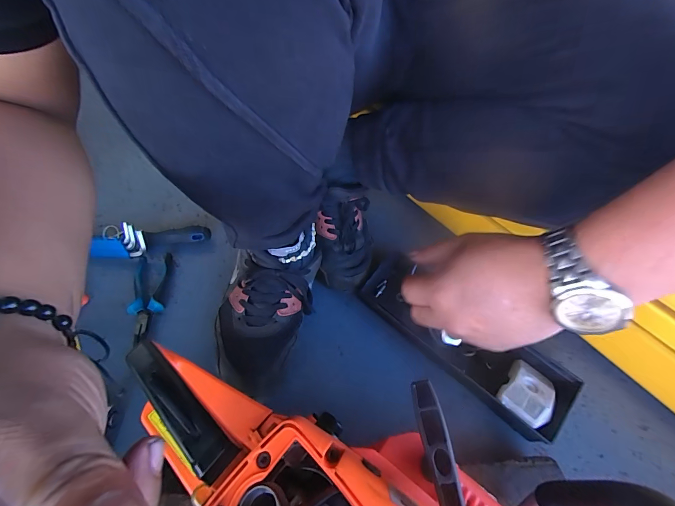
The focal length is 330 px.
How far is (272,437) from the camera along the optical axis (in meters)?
0.215

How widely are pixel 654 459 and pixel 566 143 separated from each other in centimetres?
38.9

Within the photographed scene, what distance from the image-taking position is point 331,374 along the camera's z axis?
443mm

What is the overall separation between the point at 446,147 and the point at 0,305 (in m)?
0.334

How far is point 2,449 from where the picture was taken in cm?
9.3

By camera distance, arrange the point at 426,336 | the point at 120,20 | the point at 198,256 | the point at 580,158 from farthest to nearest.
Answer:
the point at 198,256 → the point at 426,336 → the point at 580,158 → the point at 120,20

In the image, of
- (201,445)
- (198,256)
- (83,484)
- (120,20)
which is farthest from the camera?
(198,256)

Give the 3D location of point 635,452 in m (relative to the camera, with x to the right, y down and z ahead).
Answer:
(0.346, 0.232, 0.389)

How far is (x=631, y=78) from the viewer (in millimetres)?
237

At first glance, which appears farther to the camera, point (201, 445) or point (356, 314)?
point (356, 314)

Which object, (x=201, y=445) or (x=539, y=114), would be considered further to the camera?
(x=539, y=114)

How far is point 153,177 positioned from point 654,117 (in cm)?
77.9

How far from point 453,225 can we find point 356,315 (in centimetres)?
22.4

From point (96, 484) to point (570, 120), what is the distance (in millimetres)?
342

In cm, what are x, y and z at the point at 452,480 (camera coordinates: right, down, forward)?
(6.6, 13.0, 19.1)

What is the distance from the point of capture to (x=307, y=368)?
1.443 ft

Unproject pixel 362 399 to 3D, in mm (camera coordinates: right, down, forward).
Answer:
(32, 187, 429)

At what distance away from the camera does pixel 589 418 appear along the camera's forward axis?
16.12 inches

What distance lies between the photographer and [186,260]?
1.802 ft

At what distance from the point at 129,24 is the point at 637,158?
1.034 ft

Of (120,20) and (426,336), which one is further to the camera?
(426,336)

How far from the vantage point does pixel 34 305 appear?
0.486 feet

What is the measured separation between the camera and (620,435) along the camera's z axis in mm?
400
